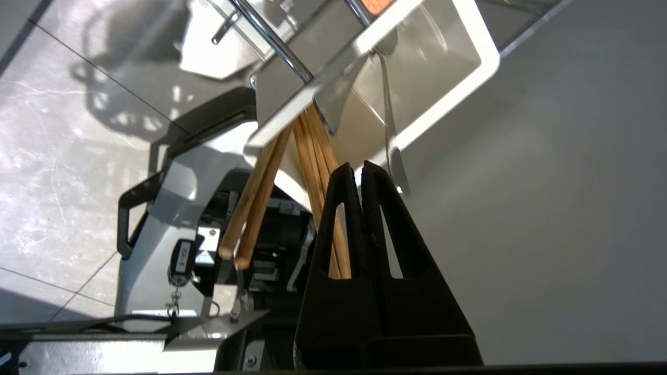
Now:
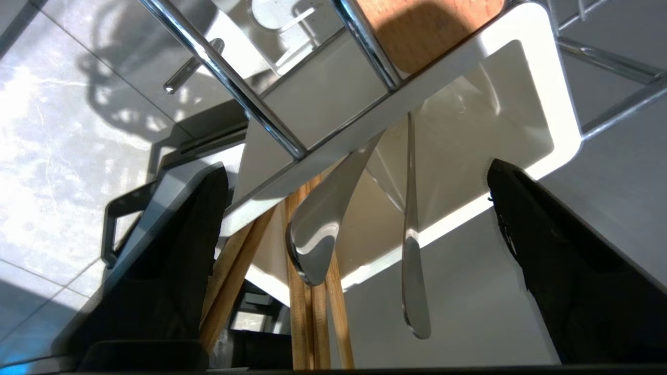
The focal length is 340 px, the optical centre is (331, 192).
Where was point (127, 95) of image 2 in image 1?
[123, 98]
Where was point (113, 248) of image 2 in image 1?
[128, 239]
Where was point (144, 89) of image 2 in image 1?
[139, 92]
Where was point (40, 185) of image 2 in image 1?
[46, 193]
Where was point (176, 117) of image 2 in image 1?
[171, 116]
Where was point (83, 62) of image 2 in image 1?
[79, 71]
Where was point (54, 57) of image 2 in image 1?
[53, 68]
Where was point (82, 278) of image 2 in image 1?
[92, 282]
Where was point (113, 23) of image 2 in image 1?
[105, 31]
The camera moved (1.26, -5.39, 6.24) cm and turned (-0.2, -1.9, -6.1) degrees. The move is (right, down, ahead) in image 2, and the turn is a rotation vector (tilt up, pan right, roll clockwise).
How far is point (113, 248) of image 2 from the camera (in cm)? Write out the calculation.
In image 1: (128, 239)
Lens distortion: small
Without the rotation = (128, 239) rotated by (0.2, 1.9, 6.1) degrees = (139, 216)
Disparity in y = 216 − 248 = -32 px
Pixels from centre = 216 − 192 = 24 px
Depth = (focal length × move down − pixels from centre × move ahead) ÷ disparity = (340 × (-5.39) − 24 × 6.24) ÷ (-32) = (-1832.6 − 149.76) ÷ (-32) = -1982.36 ÷ (-32) = 61.9 cm
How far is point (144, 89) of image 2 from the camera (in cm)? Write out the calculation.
In image 1: (139, 92)
Lens distortion: small
Without the rotation = (139, 92) rotated by (0.2, 1.9, 6.1) degrees = (165, 74)
Disparity in x = 165 − 144 = 21 px
Pixels from centre = 165 − 331 = -166 px
Depth = (focal length × move right − pixels from centre × move ahead) ÷ disparity = (340 × 1.26 − (-166) × 6.24) ÷ 21 = (428.4 − (-1035.84)) ÷ 21 = 1464.24 ÷ 21 = 69.7 cm
